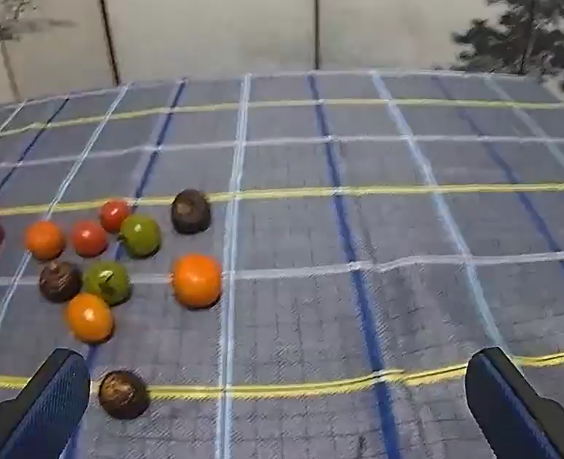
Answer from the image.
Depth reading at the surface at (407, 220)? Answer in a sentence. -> The estimated depth of the surface at (407, 220) from the camera is 41.5 cm.
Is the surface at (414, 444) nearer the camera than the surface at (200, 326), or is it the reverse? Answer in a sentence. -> In this photo, of the surface at (414, 444) and the surface at (200, 326), the one closer to the camera is the surface at (414, 444).
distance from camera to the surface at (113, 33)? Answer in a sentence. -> The distance between the lens and the surface at (113, 33) is 94.6 cm.
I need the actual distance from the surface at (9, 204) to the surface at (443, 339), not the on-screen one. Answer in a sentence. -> The estimated distance from the surface at (443, 339) to the surface at (9, 204) is 48.1 cm.
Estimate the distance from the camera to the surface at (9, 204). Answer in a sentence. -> The camera's distance to the surface at (9, 204) comes out to 46.0 cm.
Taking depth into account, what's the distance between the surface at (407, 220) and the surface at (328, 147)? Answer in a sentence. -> From the surface at (407, 220) to the surface at (328, 147) it is 15.3 cm.
